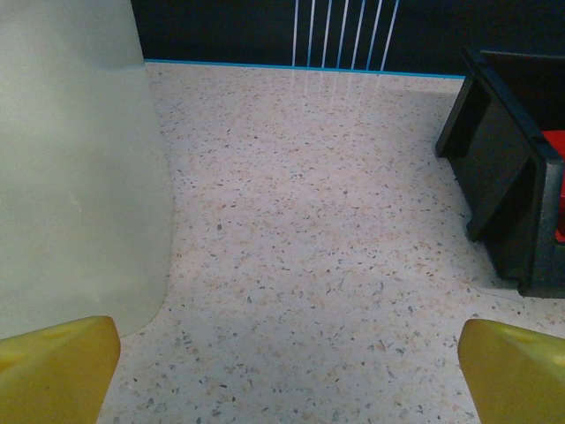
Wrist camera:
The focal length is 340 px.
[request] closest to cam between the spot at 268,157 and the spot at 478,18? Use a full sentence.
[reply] Out of the spot at 268,157 and the spot at 478,18, closest to the camera is the spot at 268,157.
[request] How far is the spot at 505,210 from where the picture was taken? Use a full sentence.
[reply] The camera is separated from the spot at 505,210 by 196 mm.
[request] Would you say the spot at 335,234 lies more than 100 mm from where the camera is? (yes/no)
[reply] yes
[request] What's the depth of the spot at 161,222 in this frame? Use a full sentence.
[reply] Along the camera's viewing axis, the spot at 161,222 is 190 mm out.
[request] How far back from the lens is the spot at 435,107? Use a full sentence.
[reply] From where the picture was taken, the spot at 435,107 is about 347 mm away.
